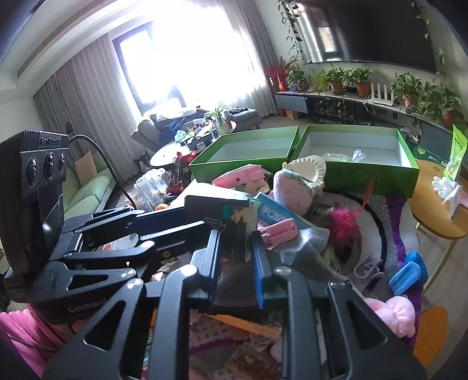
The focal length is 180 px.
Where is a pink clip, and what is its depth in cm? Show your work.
Location: (278, 230)
Opposite edges: (275, 223), (283, 243)
Apparent span = sqrt((283 - 275)^2 + (243 - 223)^2) = 22 px
Real span ≈ 2.2 cm
Depth = focal length * real span / apparent span = 180 * 2.2 / 22 = 18.0 cm
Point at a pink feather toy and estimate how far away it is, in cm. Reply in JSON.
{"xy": [342, 227], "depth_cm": 19.4}
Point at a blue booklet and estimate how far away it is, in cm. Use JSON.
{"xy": [278, 213], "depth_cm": 20.3}
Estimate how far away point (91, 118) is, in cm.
182.4
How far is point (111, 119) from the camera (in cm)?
197.0
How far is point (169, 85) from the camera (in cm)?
215.8
